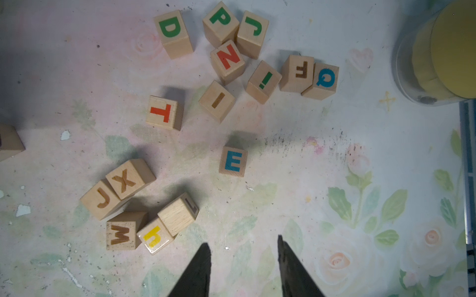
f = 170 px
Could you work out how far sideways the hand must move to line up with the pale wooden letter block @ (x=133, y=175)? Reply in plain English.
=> Lining my fingers up with the pale wooden letter block @ (x=133, y=175) takes a sideways move of 4.7 inches to the left.
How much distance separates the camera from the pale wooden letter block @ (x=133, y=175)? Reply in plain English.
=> Looking through the camera, the pale wooden letter block @ (x=133, y=175) is about 7.0 inches away.
